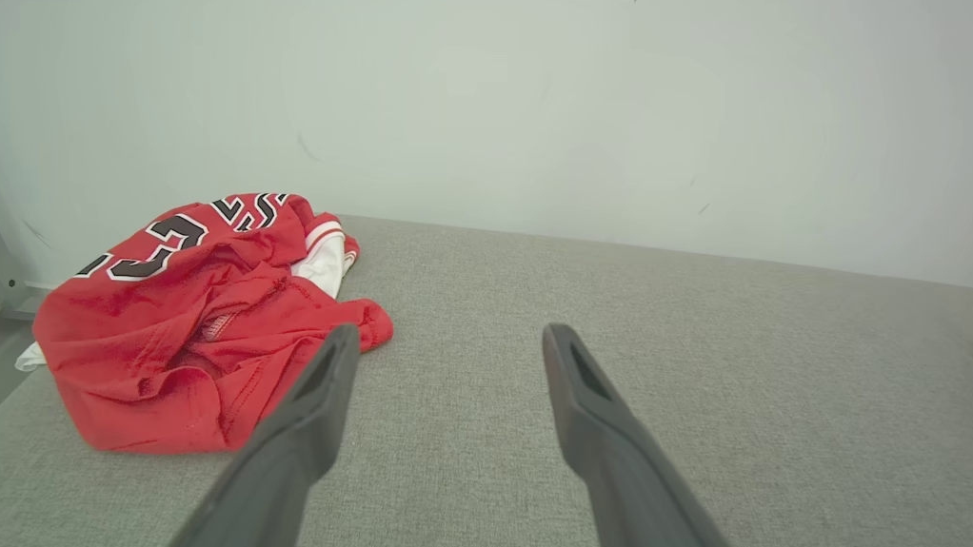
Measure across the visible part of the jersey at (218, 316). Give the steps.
True size ≈ 21.5 cm
Edges: (72, 422), (342, 227)
Size in the image = sqrt((342 - 72)^2 + (422 - 227)^2) = 333 px
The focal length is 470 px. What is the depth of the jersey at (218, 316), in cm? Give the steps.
Depth = focal length * true size / size in the image = 470 * 21.5 / 333 = 30.3 cm
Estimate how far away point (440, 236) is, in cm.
48.2
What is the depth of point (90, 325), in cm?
29.9
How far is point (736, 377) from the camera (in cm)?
33.1
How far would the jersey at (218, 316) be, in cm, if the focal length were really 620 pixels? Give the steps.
Depth = focal length * true size / size in the image = 620 * 21.5 / 333 = 40.0 cm
